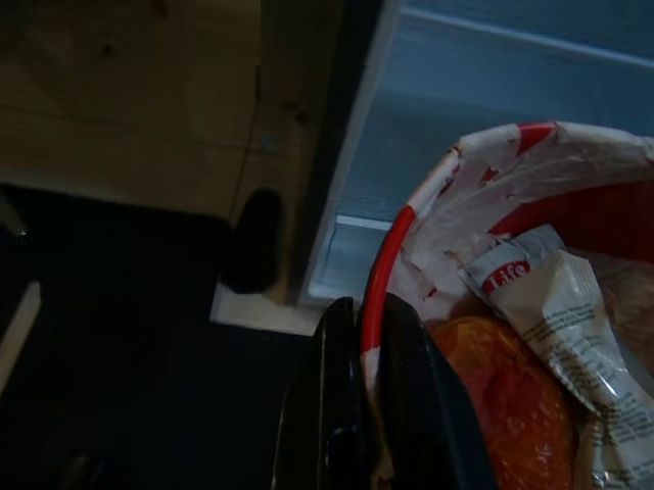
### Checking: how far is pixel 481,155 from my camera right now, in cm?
9.3 centimeters.

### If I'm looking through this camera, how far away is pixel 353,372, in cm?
7.1 centimeters.

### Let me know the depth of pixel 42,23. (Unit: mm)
951 millimeters.

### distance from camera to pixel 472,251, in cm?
13.4 centimeters.

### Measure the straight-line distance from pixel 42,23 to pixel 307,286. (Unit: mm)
908 millimeters.

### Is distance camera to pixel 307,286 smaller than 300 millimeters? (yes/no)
No.

